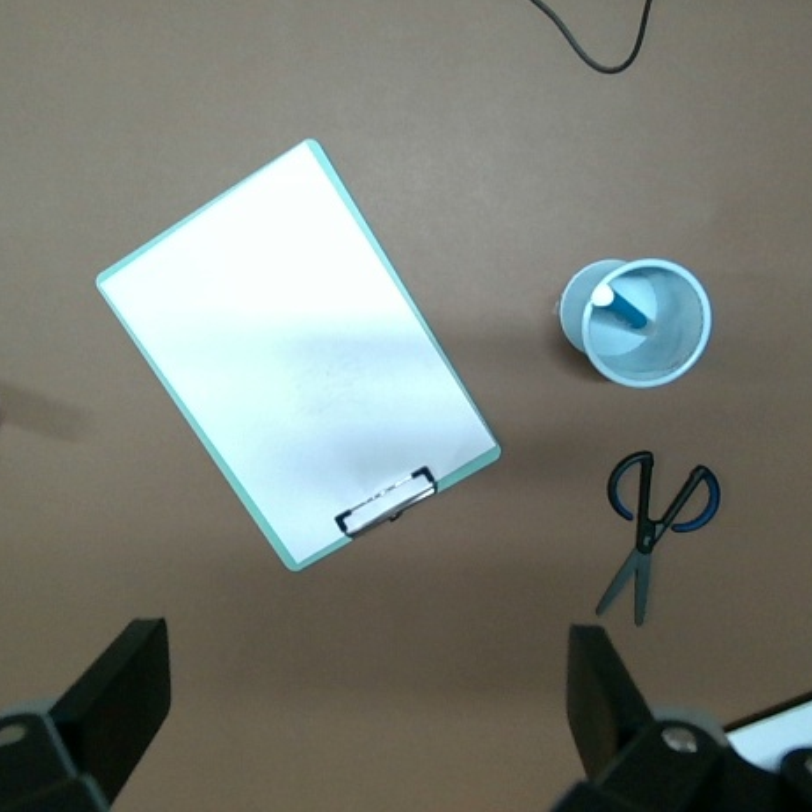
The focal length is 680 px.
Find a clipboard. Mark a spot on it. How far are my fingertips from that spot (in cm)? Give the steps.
Where the fingertips would meet: at (374, 641), depth: about 16.4 cm
Clipboard: at (268, 310), depth: about 57.5 cm
Forward = object depth - fingertip depth = 57.5 - 16.4 = 41.1 cm
Right of the fingertips: about -11.7 cm
Down from the fingertips: about -13.0 cm
Total distance = sqrt(forward^2 + right^2 + down^2) = sqrt(41.1^2 + (-11.7)^2 + (-13.0)^2) = 44.7 cm
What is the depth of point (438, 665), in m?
0.637
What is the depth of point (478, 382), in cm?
58.4
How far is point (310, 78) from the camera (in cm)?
54.0
